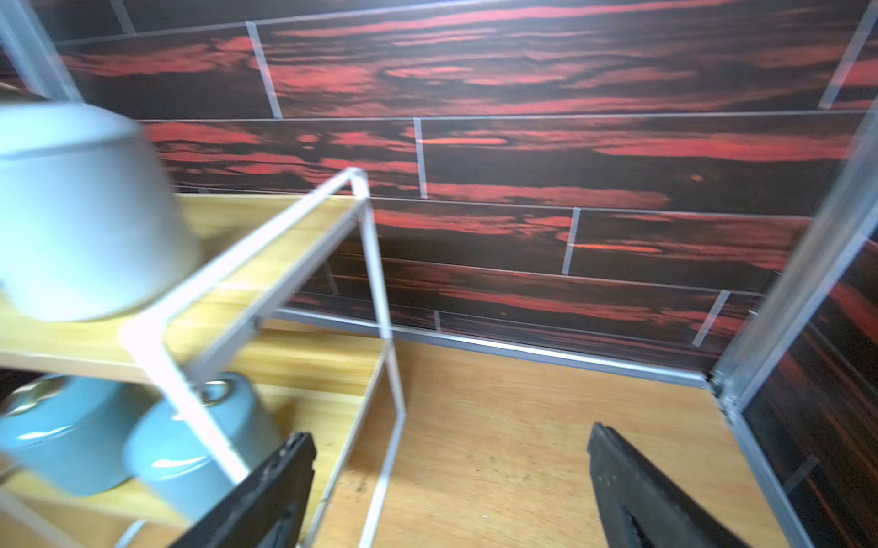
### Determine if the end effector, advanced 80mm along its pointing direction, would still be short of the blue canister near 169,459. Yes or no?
no

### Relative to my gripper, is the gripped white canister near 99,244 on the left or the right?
left

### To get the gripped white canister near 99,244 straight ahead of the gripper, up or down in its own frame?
up

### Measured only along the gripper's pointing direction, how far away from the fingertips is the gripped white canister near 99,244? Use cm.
approx. 6.7cm

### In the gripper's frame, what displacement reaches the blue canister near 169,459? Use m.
left by 0.176m, down by 0.099m and forward by 0.060m

